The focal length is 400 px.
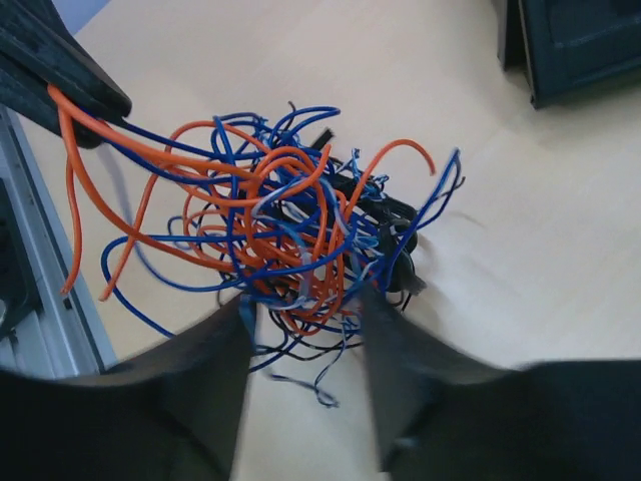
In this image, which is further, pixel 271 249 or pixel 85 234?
pixel 85 234

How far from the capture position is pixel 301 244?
0.134 meters

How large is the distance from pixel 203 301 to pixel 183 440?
0.194 metres

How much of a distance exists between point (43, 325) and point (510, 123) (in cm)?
36.0

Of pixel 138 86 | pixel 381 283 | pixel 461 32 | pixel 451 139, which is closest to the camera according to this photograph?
pixel 381 283

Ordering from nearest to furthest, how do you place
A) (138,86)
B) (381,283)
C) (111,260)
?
1. (381,283)
2. (111,260)
3. (138,86)

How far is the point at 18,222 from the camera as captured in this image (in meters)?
0.365

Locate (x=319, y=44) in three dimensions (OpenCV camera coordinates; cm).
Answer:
(-0.2, -15.9, 31.5)

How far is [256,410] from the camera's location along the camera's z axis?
0.215 meters

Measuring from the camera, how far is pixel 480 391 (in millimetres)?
42

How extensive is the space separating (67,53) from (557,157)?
0.717 ft

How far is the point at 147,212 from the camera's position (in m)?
0.314

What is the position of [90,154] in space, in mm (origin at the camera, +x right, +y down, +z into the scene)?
(-224, -85, 379)

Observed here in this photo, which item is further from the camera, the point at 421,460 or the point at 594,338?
the point at 594,338

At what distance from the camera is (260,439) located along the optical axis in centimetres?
20.8

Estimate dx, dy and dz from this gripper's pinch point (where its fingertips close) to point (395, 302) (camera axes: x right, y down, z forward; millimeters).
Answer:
(44, 12, 61)

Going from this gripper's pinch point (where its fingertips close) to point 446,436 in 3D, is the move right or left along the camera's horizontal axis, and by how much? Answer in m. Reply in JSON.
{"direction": "right", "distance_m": 0.023}

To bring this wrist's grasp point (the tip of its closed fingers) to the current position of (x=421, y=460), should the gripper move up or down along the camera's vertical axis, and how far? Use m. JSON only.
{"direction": "down", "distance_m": 0.018}

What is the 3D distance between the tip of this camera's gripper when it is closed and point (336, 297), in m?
0.010

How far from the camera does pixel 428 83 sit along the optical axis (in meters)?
0.259

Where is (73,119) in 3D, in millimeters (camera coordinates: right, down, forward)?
(-52, -26, 82)

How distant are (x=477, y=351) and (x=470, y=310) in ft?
0.065

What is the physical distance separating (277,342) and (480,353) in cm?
10.9

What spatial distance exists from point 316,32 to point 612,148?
0.232m

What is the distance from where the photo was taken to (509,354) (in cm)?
18.0

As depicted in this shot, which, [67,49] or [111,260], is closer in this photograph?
[67,49]

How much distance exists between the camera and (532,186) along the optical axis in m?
0.207
